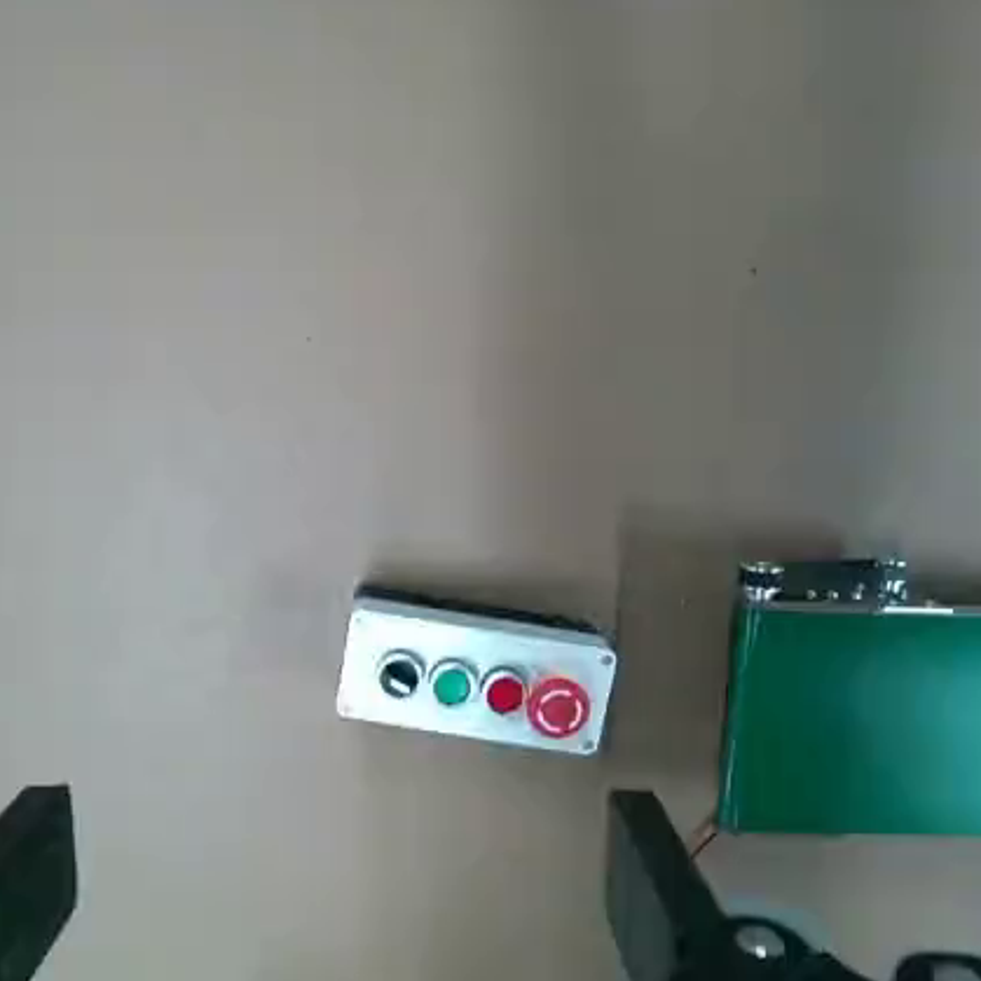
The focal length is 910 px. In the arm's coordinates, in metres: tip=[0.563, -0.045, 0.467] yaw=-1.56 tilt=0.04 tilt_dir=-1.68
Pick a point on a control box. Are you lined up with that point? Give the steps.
Control box: at (478, 680)
Going straight down, the gripper lands at: (369, 493)
Gap right in the image ≈ 0.068 m
Gap up in the image ≈ -0.110 m
Image right, in the arm's axes = (cos(yaw), sin(yaw)) = (cos(-1.56), sin(-1.56)) = (0.011, -1.000)
Image up, in the arm's axes = (-sin(yaw), cos(yaw)) = (1.000, 0.011)
Move = gap right × image right + gap up × image up = 0.068 × (0.011, -1.000) + (-0.110) × (1.000, 0.011) = (-0.109, -0.069) m
Goal = tip + move = (0.563, -0.045) + (-0.109, -0.069) = (0.454, -0.114) m
Distance to move = √((-0.109)² + (-0.069)²) = 0.129 m
Lined up (within 0.02 m)? 0.129 ≥ 0.02, so no
